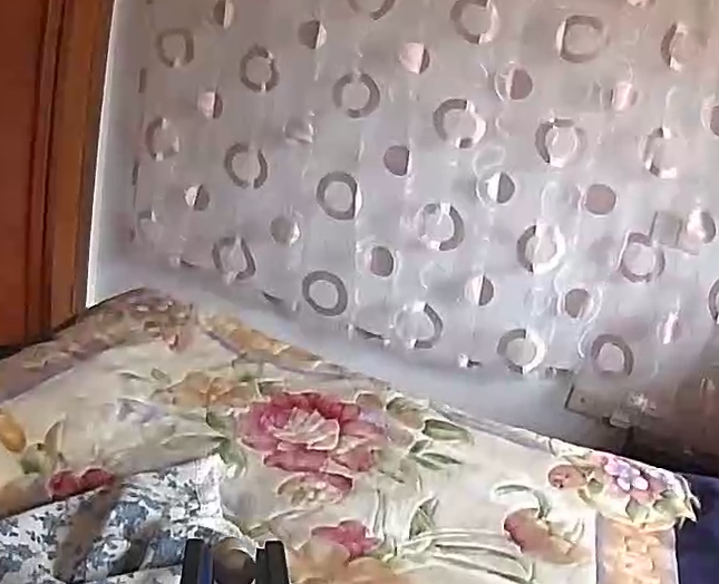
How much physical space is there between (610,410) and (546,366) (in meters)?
0.26

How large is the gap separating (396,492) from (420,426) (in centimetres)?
24.0

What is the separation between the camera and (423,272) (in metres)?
2.16

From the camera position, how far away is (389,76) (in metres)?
2.04

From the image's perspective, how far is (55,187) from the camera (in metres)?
1.38

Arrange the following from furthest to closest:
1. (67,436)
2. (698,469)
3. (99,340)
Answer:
(698,469) → (99,340) → (67,436)

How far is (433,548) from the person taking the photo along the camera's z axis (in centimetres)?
100.8

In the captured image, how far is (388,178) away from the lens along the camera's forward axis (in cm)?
211.8

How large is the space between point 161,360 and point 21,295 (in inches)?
13.73

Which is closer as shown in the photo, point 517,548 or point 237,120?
point 517,548

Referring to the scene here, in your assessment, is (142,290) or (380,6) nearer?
(142,290)

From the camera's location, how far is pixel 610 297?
2019mm

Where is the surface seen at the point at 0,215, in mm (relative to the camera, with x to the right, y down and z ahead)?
(-703, -172, 1233)

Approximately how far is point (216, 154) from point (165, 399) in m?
1.19

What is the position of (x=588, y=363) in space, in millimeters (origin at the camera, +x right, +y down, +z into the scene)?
(726, 205, 2082)

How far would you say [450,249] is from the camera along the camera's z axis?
2.12m

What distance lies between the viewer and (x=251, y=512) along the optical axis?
994 mm

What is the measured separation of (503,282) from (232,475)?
1.26 m

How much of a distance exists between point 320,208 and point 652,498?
1353mm

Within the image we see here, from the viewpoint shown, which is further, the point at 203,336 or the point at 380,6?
the point at 380,6

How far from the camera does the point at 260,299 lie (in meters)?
2.32

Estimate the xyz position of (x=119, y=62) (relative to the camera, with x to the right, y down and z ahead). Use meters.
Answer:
(-0.806, -0.833, 2.233)

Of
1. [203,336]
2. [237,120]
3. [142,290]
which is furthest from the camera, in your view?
[237,120]
